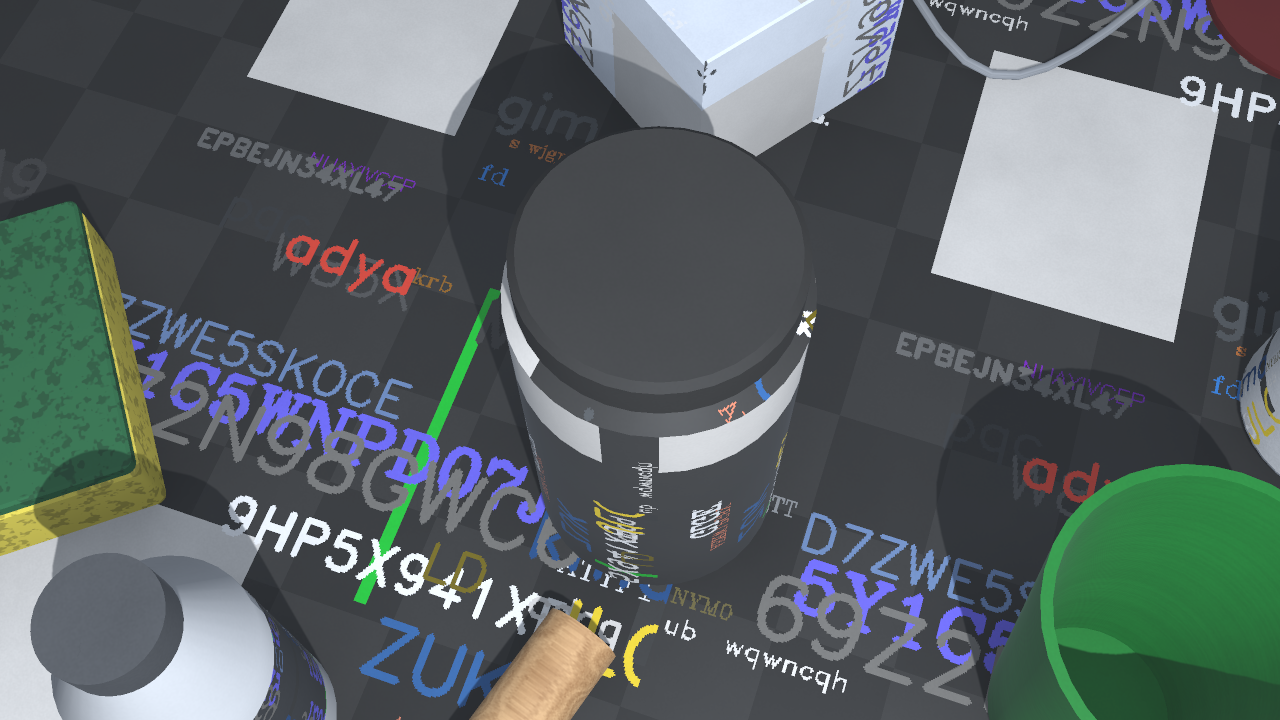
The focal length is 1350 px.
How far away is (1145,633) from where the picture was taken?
411 mm

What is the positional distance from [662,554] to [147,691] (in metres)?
0.150

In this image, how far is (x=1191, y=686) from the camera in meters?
0.400

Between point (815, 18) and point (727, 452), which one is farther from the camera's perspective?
point (815, 18)

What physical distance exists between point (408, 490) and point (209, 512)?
66mm

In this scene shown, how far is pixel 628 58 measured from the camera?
18.92 inches

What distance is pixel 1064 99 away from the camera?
51.4cm

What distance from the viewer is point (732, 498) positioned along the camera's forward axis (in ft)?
1.217

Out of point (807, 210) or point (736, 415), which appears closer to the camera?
point (736, 415)

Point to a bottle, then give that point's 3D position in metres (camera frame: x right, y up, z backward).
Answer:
[170, 646], at (-0.107, -0.065, -0.308)

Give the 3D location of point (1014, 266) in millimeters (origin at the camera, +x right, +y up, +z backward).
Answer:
(134, 34, -484)

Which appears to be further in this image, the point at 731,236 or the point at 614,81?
the point at 614,81

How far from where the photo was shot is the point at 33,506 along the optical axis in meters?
0.419

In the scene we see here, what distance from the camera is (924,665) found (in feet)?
1.392

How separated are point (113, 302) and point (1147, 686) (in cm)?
36.1

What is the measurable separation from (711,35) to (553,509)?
159 mm

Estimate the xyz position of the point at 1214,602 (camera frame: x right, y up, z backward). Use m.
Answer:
(0.160, -0.068, -0.376)

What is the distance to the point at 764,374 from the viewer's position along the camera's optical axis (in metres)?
0.313
